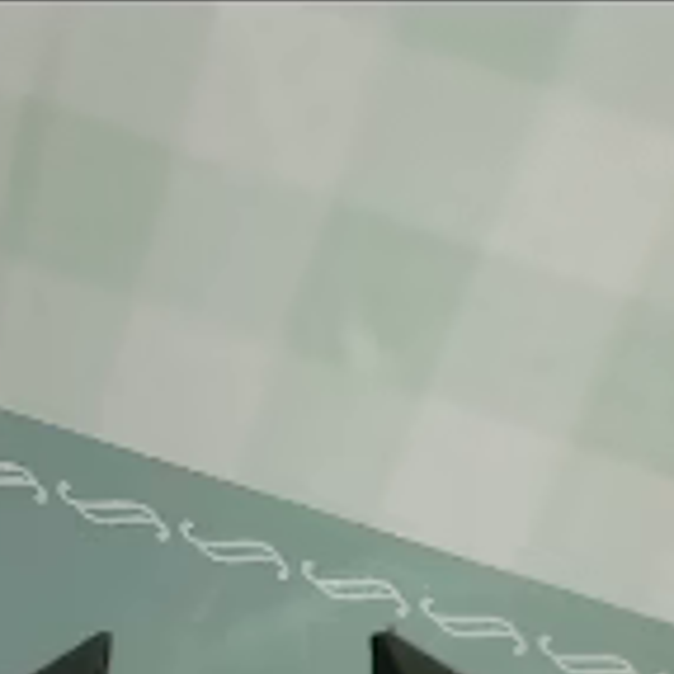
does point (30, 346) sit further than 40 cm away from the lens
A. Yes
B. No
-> B.
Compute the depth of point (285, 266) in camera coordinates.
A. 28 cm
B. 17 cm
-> A.
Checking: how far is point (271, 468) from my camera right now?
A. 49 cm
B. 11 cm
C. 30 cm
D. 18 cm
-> C.
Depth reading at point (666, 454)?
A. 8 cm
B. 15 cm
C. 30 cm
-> C.
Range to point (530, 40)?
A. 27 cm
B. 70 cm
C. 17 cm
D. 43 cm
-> A.
